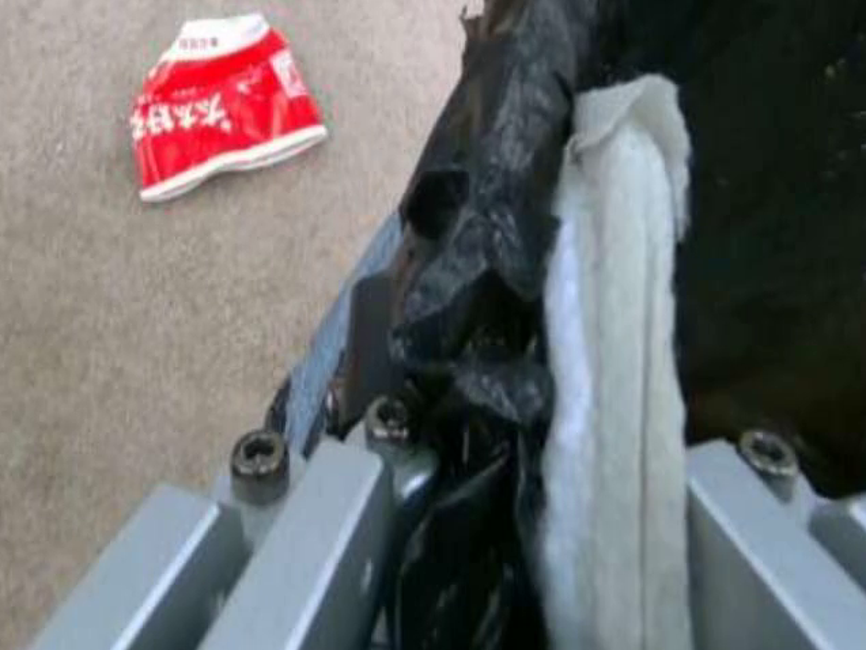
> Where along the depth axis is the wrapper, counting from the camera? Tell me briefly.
About 549 millimeters from the camera.
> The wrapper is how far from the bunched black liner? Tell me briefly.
Estimated: 495 millimeters.
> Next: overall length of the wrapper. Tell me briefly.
Maybe 145 millimeters.
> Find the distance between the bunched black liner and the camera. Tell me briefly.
I'd say 91 millimeters.
